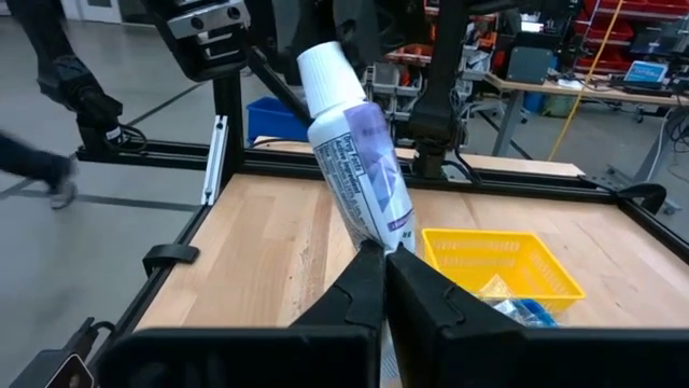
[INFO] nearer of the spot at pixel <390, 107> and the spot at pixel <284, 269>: the spot at pixel <284, 269>
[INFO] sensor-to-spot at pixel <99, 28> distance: 529 cm
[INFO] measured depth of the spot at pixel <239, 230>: 49 cm
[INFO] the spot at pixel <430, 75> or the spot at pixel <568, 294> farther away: the spot at pixel <430, 75>
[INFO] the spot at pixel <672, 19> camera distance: 416 cm
